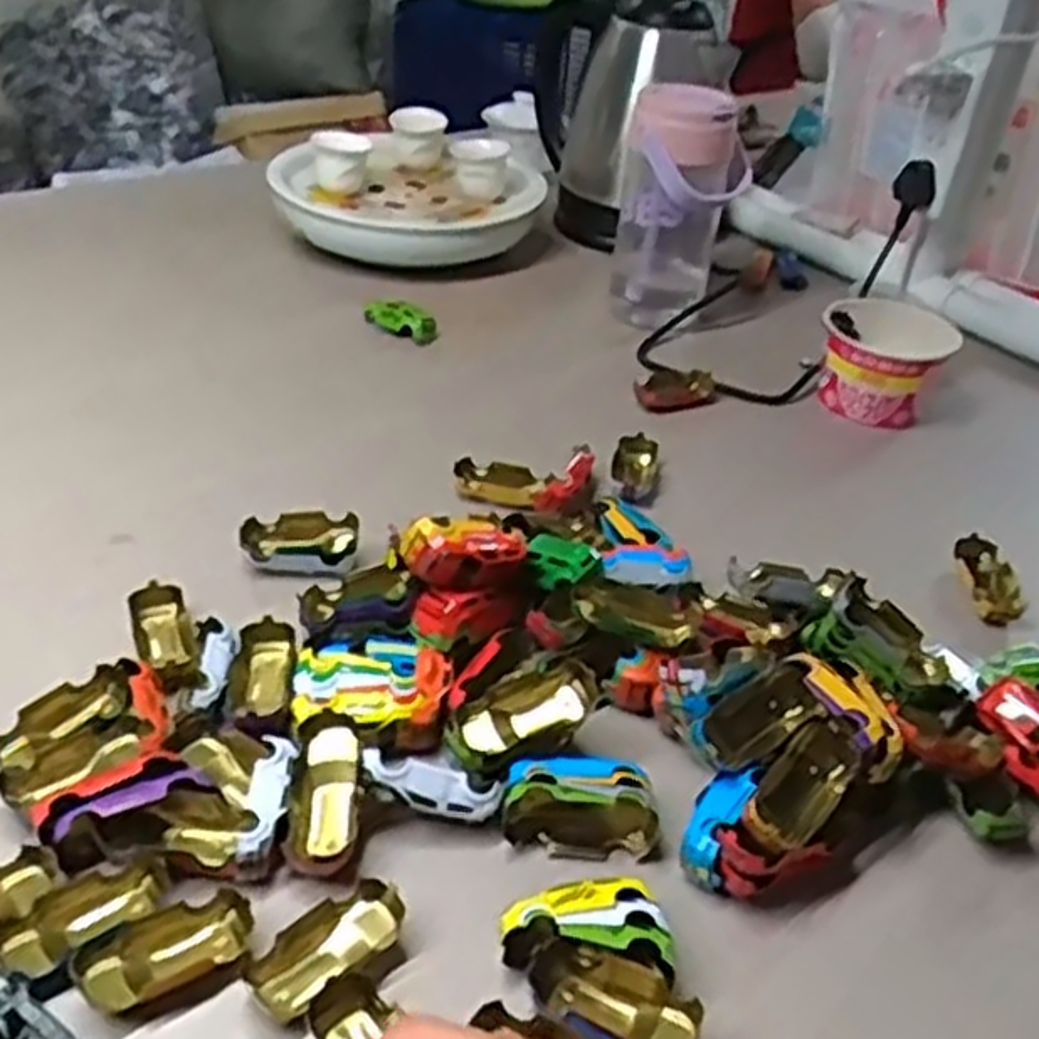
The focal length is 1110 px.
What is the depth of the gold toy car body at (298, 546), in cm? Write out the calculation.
Opposite edges: (238, 540), (359, 540)
Real span ≈ 6.8 cm
Span in the image = 359 − 238 = 121 px
Depth = focal length × real span / span in the image = 1110 × 6.8 / 121 = 62.4 cm
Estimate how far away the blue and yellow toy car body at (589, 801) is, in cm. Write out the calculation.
Opposite edges: (500, 805), (657, 811)
Real span ≈ 6.9 cm
Span in the image = √((657 − 500)² + (811 − 805)²) = 157 px
Depth = focal length × real span / span in the image = 1110 × 6.9 / 157 = 48.8 cm
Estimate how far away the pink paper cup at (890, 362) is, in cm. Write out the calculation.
Opposite edges: (825, 343), (963, 343)
Real span ≈ 10.2 cm
Span in the image = 963 − 825 = 138 px
Depth = focal length × real span / span in the image = 1110 × 10.2 / 138 = 82.0 cm
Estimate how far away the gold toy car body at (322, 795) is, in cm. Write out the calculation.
Opposite edges: (335, 713), (318, 879)
Real span ≈ 7.1 cm
Span in the image = √((335 − 318)² + (879 − 713)²) = 167 px
Depth = focal length × real span / span in the image = 1110 × 7.1 / 167 = 47.2 cm
